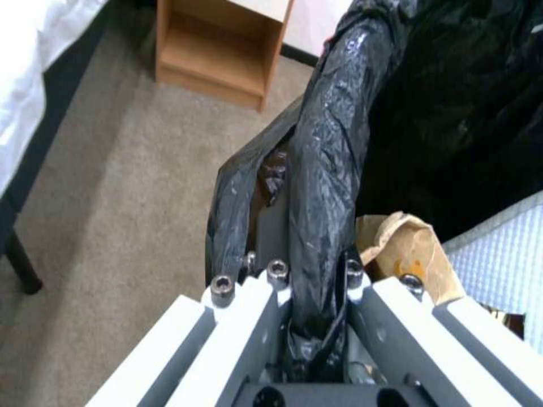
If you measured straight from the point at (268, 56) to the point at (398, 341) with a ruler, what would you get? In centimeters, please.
103.3
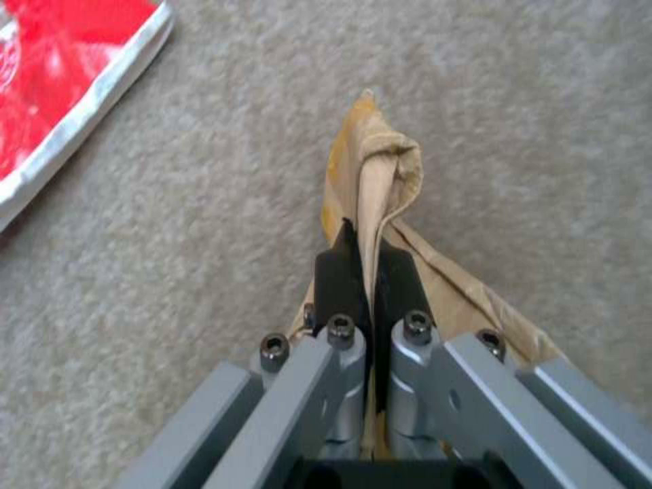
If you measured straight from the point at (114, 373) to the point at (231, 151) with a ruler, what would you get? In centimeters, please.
9.4
